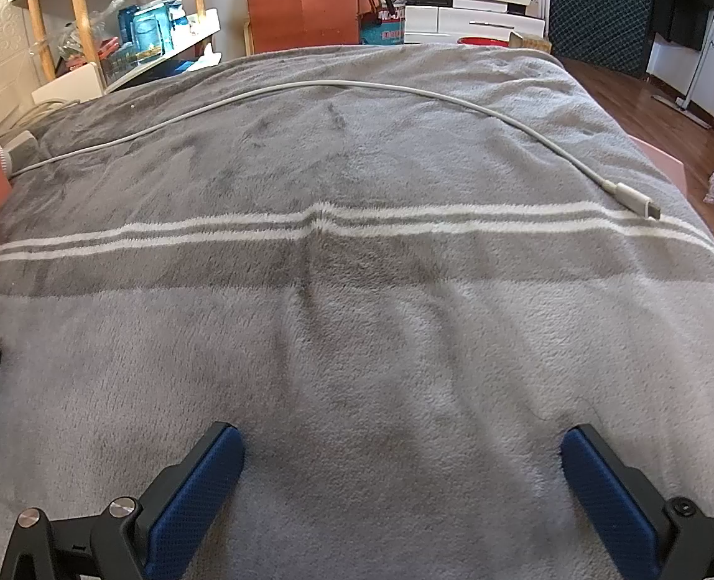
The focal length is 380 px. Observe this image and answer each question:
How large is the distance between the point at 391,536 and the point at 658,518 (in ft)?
0.227

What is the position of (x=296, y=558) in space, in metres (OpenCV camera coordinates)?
(-0.019, 0.072, 0.086)

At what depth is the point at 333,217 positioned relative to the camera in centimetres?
17.4

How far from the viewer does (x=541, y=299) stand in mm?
136

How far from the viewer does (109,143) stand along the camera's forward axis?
10.93 inches

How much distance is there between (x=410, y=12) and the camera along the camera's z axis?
154.6 cm

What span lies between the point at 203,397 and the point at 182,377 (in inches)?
0.51

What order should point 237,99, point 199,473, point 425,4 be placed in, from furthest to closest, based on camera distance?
point 425,4
point 237,99
point 199,473

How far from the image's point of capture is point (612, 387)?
0.109 m

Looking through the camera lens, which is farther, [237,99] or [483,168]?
[237,99]

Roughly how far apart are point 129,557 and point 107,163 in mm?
301

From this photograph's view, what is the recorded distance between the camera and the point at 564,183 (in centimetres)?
18.4

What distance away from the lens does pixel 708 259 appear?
0.145m

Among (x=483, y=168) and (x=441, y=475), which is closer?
(x=441, y=475)

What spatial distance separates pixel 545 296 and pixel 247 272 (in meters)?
0.120

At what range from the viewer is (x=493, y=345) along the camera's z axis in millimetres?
125

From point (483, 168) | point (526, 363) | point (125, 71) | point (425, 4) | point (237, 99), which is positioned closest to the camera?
point (526, 363)

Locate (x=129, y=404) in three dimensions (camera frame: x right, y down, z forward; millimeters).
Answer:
(-85, 39, 120)

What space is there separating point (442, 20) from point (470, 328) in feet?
6.601

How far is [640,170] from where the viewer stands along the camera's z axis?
0.650ft

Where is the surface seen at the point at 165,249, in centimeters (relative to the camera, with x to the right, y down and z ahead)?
(-9.3, -2.1, 17.1)

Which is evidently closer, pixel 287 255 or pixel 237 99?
pixel 287 255

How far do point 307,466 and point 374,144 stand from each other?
0.178 m
